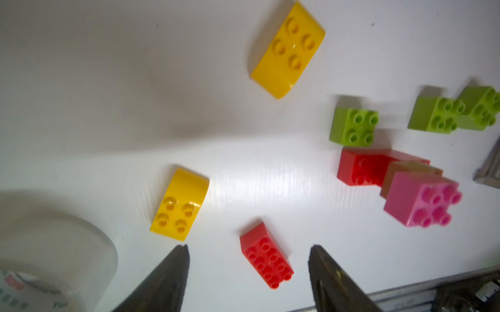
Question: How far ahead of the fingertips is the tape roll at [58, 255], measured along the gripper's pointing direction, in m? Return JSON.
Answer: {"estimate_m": 0.020}

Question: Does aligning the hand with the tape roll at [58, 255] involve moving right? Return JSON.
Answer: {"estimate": false}

